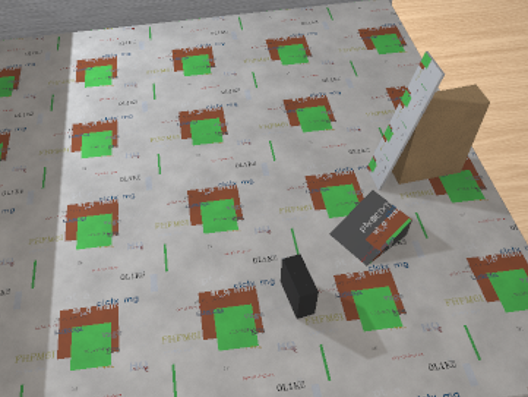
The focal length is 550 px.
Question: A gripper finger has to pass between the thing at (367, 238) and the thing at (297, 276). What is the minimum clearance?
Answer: 89 millimeters

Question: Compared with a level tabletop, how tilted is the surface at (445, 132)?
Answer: 90 degrees

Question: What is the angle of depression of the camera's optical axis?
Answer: 49 degrees

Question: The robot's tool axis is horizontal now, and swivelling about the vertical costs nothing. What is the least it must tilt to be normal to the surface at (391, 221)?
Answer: 67 degrees

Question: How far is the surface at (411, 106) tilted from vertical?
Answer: 12 degrees

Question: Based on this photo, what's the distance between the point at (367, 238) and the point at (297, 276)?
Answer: 154 millimeters

